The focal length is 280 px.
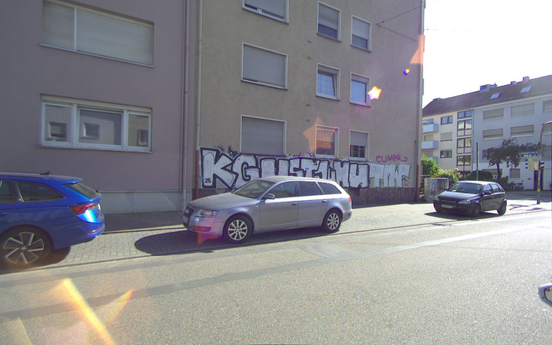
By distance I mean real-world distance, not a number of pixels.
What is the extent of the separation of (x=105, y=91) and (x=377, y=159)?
492 inches

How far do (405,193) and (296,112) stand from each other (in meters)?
8.47

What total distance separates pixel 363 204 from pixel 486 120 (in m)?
40.7

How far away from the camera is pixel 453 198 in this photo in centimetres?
1182

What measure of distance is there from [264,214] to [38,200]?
4.21 meters

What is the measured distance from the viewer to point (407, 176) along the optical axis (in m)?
16.5

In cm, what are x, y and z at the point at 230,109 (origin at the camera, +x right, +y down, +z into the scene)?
(-186, -241, 1093)

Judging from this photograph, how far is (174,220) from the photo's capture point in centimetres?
820

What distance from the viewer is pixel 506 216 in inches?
450

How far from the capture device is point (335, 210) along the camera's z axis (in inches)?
314

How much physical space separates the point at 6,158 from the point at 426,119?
178ft

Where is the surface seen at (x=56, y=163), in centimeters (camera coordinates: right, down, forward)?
(-643, -30, 822)

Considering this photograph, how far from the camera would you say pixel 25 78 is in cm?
783

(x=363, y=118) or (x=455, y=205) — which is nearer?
(x=455, y=205)

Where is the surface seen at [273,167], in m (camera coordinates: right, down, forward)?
(-0.19, -0.29, 11.94)

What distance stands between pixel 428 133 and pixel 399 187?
4036 cm

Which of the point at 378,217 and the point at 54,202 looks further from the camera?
the point at 378,217

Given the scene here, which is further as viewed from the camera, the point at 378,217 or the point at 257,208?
the point at 378,217

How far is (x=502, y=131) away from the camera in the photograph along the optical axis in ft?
134

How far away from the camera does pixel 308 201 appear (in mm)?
7372

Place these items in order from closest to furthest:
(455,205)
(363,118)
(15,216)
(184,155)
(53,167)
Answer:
(15,216)
(53,167)
(184,155)
(455,205)
(363,118)

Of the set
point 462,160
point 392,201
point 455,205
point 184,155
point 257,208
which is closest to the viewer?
point 257,208

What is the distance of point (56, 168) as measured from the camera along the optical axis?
823cm
